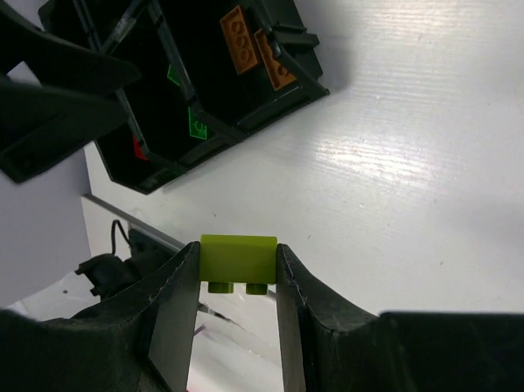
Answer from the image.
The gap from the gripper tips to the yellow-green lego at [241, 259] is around 0.011 meters.
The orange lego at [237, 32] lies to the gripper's left.
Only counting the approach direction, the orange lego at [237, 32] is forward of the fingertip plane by 0.302 meters.
